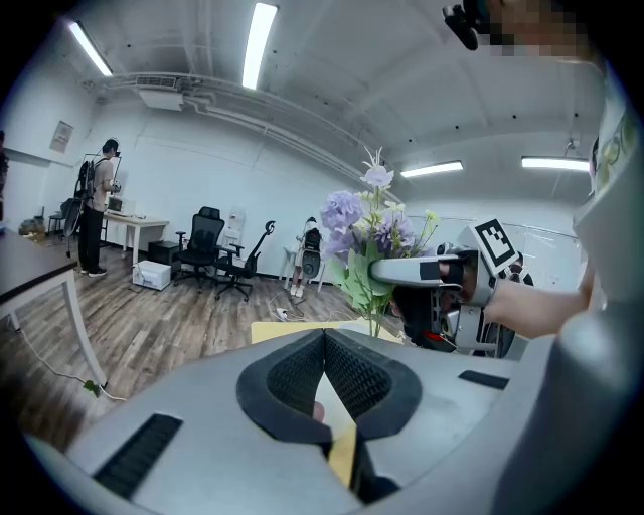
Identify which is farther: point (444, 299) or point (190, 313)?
point (190, 313)

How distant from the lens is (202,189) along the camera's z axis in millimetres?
2510

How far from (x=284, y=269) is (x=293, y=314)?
1703 millimetres

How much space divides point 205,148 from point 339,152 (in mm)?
3249

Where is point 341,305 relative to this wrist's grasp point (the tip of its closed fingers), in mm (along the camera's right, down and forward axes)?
(343, 1024, 3074)

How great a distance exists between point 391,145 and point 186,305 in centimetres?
550.7

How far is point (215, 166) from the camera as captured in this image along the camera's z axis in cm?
253.6

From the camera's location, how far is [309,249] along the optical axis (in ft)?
8.89

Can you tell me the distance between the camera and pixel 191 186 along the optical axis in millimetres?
2383

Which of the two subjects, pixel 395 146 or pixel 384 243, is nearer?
pixel 384 243

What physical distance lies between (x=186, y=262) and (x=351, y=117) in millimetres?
4508

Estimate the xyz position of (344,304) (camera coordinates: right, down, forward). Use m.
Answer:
(0.432, 1.095, 3.304)

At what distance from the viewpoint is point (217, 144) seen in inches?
95.72

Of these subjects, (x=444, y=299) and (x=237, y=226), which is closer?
(x=444, y=299)

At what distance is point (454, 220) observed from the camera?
10.436 ft

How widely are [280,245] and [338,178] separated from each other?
2.50 meters

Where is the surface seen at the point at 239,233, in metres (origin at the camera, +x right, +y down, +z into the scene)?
(-1.786, -0.456, 2.921)

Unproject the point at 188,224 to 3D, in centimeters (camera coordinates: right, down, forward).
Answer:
(-283.6, -64.1, 250.2)

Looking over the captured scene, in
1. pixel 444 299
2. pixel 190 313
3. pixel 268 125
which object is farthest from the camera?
pixel 268 125

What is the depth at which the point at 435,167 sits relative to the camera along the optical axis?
93.83 inches

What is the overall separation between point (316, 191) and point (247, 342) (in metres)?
3.61

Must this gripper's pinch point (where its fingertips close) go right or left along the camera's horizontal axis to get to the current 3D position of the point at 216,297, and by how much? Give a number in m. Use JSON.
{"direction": "left", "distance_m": 1.592}

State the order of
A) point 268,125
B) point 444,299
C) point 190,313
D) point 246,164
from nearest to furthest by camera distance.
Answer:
point 444,299, point 190,313, point 268,125, point 246,164

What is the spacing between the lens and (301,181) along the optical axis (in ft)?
11.66

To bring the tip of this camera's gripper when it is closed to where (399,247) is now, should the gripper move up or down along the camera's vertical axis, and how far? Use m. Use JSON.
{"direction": "up", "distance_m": 0.063}

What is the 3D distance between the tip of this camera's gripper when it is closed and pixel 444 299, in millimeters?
150

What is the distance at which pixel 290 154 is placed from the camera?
128.70 inches
